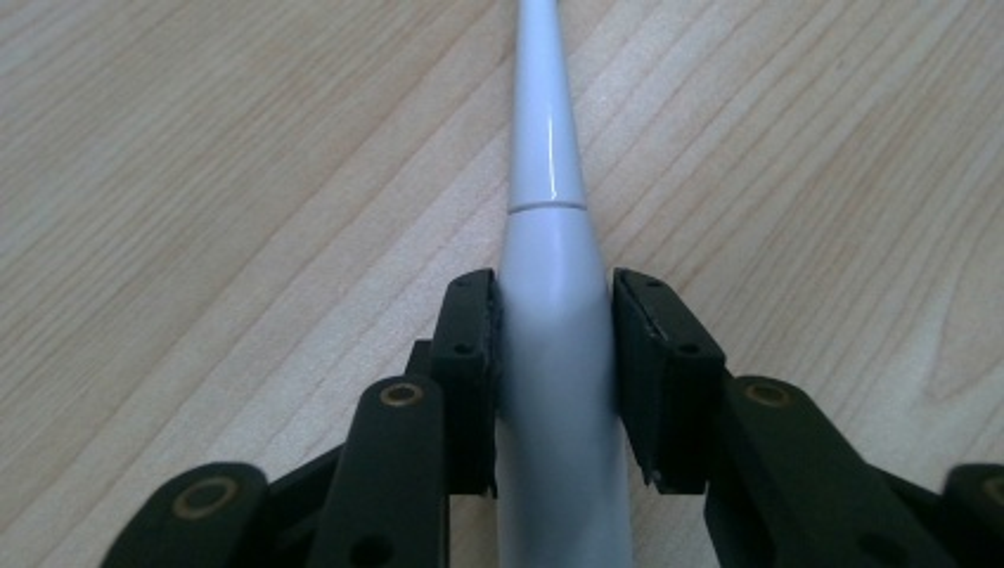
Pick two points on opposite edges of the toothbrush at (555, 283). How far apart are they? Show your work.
True span ≈ 1.8 cm
Endpoints: (501, 286), (606, 282)
Span in the image = sqrt((606 - 501)^2 + (286 - 282)^2) = 105 px
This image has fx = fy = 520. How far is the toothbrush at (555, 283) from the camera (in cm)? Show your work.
Depth = focal length * true span / span in the image = 520 * 1.8 / 105 = 8.9 cm
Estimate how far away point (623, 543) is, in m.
0.083
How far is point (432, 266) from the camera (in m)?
0.115
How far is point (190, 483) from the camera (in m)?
0.059
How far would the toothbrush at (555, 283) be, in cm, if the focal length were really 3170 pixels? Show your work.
Depth = focal length * true span / span in the image = 3170 * 1.8 / 105 = 54.3 cm
